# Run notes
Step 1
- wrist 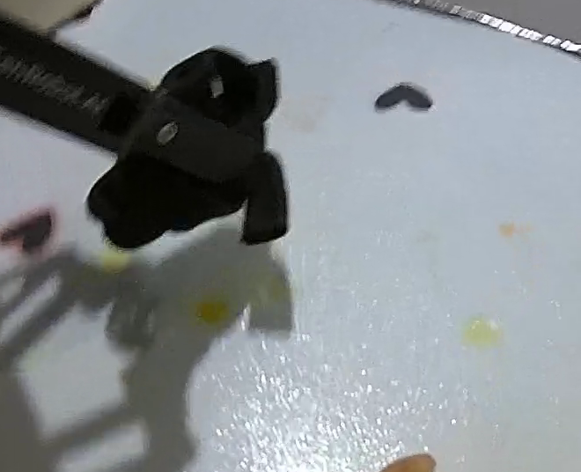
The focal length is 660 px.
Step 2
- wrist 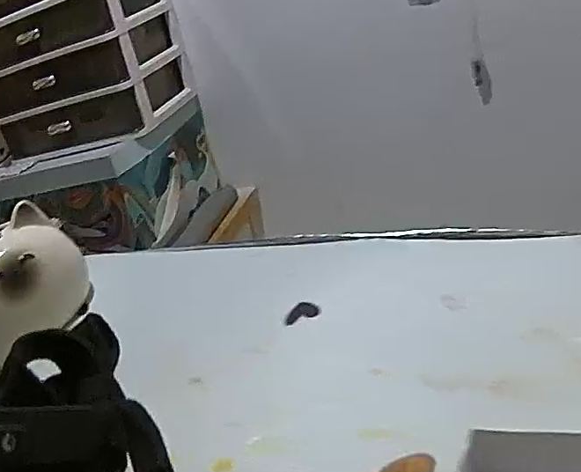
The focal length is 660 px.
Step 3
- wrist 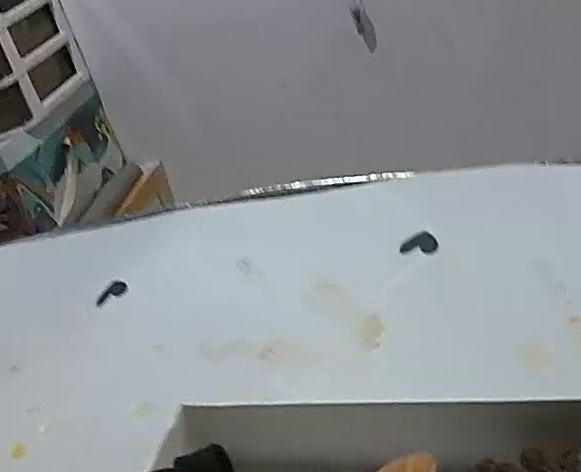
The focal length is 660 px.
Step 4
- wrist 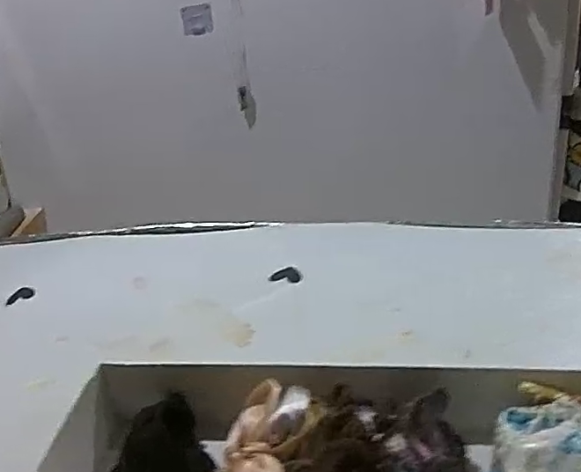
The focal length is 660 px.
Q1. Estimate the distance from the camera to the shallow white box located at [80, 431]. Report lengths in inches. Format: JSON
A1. {"value_in": 14.5}

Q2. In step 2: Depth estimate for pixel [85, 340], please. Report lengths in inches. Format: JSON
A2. {"value_in": 8.4}

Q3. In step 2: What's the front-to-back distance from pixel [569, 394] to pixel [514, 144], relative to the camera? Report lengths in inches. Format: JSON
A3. {"value_in": 29.4}

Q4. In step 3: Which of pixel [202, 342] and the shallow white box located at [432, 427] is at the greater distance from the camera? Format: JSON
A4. {"value": "pixel [202, 342]"}

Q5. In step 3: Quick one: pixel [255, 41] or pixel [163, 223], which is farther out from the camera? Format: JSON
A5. {"value": "pixel [255, 41]"}

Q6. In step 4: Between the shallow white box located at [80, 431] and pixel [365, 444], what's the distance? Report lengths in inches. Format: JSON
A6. {"value_in": 6.9}

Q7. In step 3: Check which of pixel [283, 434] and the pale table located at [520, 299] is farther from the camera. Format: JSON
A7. {"value": "pale table located at [520, 299]"}

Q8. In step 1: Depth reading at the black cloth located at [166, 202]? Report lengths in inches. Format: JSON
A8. {"value_in": 8.5}

